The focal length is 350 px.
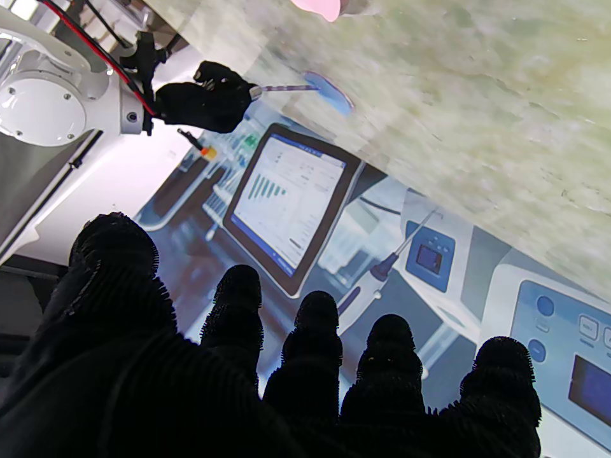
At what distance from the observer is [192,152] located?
4.135 feet

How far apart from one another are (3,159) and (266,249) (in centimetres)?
163.8

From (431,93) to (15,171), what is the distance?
1.912 m

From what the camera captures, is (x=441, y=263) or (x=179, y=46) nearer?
(x=441, y=263)

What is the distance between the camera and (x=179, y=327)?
38.23 inches

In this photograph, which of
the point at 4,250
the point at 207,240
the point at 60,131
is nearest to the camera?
the point at 60,131

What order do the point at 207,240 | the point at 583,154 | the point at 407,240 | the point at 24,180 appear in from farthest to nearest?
the point at 24,180 > the point at 207,240 > the point at 407,240 > the point at 583,154

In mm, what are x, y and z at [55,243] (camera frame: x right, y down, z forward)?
(-2360, 141, 3184)

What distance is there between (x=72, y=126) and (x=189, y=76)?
1.295 m

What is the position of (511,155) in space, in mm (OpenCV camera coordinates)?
(173, -62, 296)

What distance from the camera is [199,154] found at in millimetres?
1237

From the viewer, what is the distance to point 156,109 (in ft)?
1.335

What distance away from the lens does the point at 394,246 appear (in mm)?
740

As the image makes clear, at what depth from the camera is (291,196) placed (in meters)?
0.948

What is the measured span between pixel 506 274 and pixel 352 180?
0.393m

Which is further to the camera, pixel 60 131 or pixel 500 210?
pixel 500 210

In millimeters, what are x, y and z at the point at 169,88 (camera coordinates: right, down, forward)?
(-166, -171, 418)

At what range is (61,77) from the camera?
331 millimetres

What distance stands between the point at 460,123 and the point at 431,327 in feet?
1.445

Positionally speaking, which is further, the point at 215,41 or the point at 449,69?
the point at 215,41

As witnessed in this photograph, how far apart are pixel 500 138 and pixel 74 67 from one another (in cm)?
40.4

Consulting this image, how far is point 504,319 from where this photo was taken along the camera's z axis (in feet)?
1.926

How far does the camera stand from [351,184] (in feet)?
2.825
